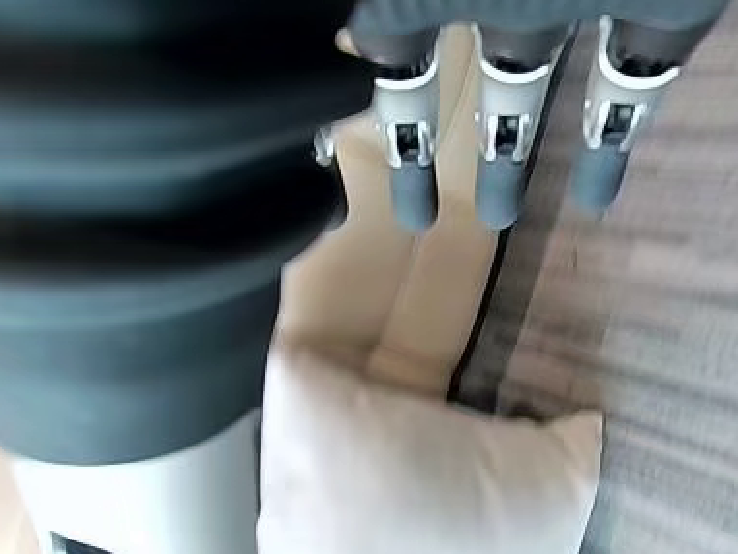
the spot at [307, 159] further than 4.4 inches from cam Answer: no
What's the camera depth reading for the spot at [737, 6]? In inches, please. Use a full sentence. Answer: Judging by eye, the spot at [737, 6] is 26.8 inches from the camera.
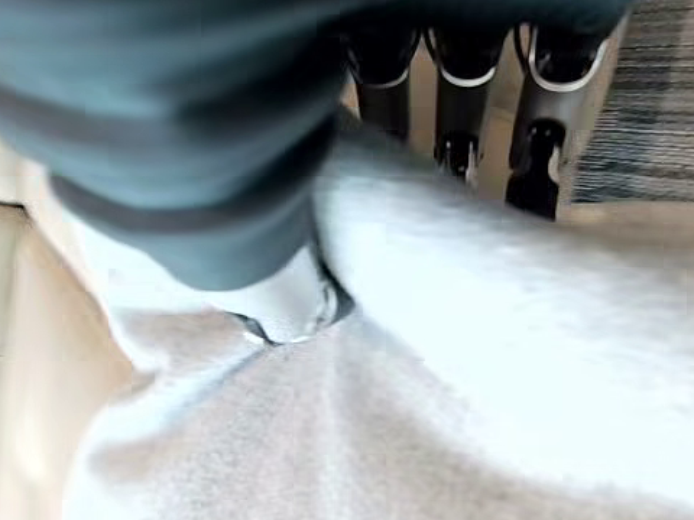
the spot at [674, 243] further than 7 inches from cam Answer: no
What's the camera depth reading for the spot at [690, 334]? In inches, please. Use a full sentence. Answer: Judging by eye, the spot at [690, 334] is 2.7 inches from the camera.
